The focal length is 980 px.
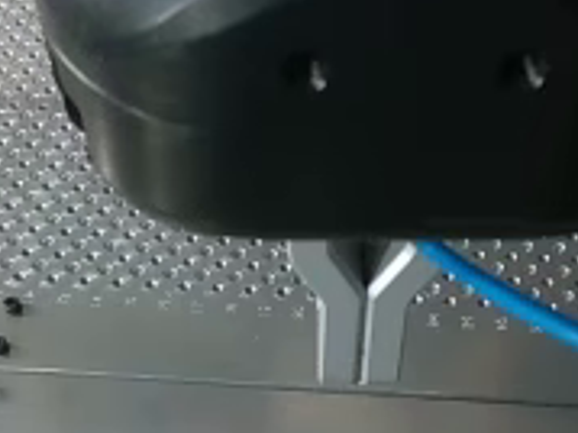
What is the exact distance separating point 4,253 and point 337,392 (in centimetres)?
22.6

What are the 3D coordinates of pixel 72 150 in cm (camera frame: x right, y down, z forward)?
(-14.8, -4.5, 67.7)

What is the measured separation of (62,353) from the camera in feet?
1.805

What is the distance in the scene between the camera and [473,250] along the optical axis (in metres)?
0.616

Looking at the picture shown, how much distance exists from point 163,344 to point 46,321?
7.0 cm

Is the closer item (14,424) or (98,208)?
(14,424)

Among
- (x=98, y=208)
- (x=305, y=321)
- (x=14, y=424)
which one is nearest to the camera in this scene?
(x=14, y=424)

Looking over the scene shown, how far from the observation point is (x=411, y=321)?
574 mm

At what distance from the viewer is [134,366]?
0.544 metres

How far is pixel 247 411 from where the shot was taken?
0.524 meters

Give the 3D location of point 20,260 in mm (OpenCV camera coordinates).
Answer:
(-164, 27, 600)

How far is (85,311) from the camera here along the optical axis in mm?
573

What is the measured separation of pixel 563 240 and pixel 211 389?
0.247m

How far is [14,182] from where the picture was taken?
651 millimetres

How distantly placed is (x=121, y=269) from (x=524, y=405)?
0.251 metres

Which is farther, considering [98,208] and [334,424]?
[98,208]

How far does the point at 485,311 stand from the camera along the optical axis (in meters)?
0.580

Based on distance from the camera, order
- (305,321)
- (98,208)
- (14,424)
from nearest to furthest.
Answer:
(14,424)
(305,321)
(98,208)

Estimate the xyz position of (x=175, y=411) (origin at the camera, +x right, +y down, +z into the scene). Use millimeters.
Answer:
(-61, 105, 523)

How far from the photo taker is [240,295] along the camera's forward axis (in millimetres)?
584

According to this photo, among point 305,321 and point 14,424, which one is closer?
point 14,424

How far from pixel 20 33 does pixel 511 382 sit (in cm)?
46.2

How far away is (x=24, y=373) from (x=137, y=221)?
5.16 inches
